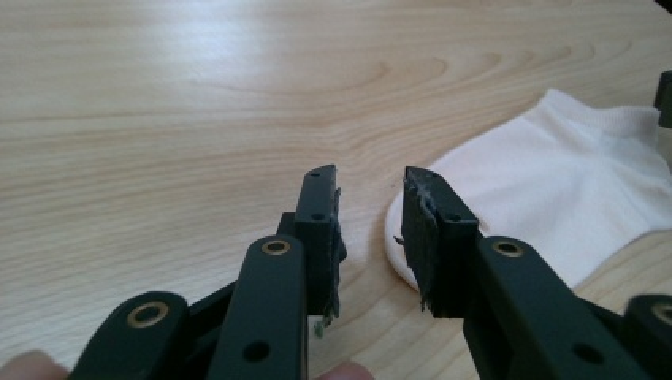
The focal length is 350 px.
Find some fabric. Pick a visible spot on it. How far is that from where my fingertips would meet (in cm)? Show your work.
Where the fingertips would meet: at (365, 212), depth ≈ 11.4 cm
Fabric: at (561, 178), depth ≈ 17.2 cm
Forward = object depth − fingertip depth = 17.2 − 11.4 = 5.8 cm
Right of the fingertips ≈ 10.4 cm
Down from the fingertips ≈ -1.4 cm
Total distance = √(forward² + right² + down²) = √(5.8² + 10.4² + (-1.4)²) = 12.0 cm
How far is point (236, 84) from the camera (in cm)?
14.5
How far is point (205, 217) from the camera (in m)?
0.111
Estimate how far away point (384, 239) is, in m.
0.126
